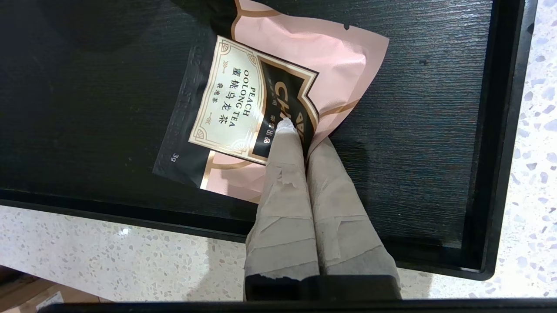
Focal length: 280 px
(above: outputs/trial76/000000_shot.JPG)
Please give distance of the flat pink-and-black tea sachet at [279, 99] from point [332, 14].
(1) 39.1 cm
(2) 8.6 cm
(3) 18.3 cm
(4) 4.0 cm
(4) 4.0 cm
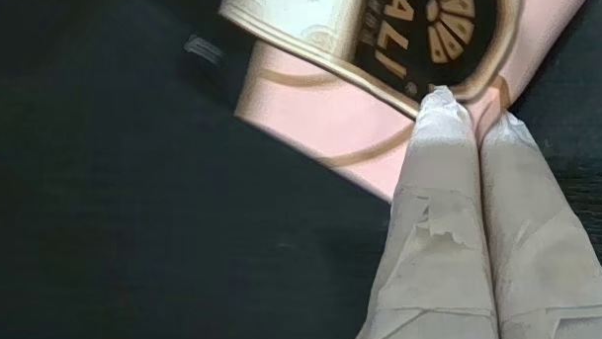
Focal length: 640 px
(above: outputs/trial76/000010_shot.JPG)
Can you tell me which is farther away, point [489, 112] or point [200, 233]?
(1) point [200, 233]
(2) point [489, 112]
(1) point [200, 233]
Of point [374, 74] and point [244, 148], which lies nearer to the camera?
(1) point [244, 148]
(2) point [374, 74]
(2) point [374, 74]
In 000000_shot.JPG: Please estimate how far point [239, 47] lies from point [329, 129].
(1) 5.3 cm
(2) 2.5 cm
(1) 5.3 cm
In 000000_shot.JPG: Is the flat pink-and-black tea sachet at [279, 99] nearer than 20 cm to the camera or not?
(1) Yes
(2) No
(1) Yes
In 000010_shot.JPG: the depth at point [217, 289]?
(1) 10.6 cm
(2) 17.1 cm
(2) 17.1 cm
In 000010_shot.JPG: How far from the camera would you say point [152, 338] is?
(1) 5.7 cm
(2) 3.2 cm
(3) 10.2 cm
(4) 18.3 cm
(4) 18.3 cm
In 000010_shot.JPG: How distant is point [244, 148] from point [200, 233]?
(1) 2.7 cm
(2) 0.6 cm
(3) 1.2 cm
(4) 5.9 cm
(1) 2.7 cm
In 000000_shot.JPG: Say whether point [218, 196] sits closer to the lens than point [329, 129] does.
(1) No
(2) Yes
(1) No
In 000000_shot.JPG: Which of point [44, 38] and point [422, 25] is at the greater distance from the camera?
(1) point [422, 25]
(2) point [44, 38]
(2) point [44, 38]
